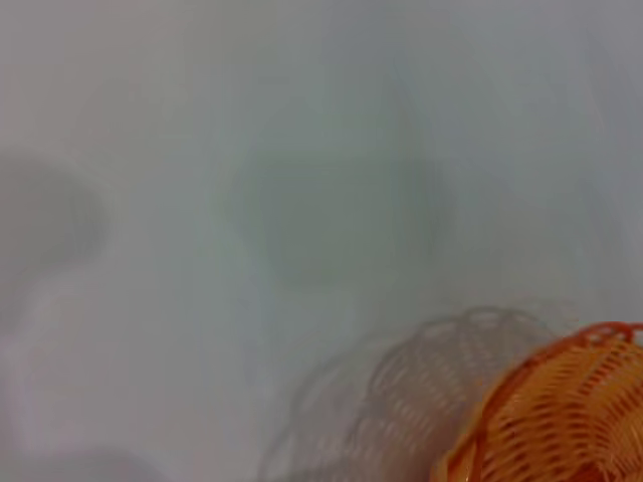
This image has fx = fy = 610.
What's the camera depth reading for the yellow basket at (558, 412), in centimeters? 24.5 cm.
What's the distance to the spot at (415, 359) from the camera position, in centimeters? 24.4 cm.
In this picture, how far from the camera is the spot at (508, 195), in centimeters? 30.8 cm.
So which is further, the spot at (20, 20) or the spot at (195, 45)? The spot at (195, 45).
